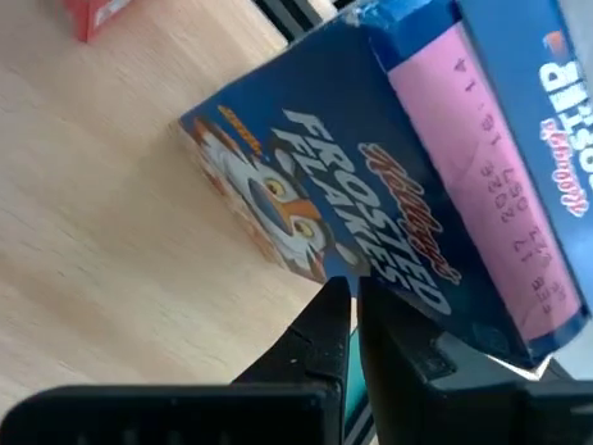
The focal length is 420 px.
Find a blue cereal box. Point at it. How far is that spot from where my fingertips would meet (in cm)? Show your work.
Where the fingertips would meet: at (361, 300), depth ≈ 10.9 cm
Blue cereal box: at (370, 171), depth ≈ 7.4 cm
Forward = object depth - fingertip depth = 7.4 - 10.9 = -3.5 cm
Right of the fingertips ≈ -0.2 cm
Down from the fingertips ≈ -2.9 cm
Distance = √(forward² + right² + down²) = √((-3.5)² + (-0.2)² + (-2.9)²) = 4.5 cm
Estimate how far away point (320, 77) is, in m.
0.07
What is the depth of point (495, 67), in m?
0.06
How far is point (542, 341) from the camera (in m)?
0.07
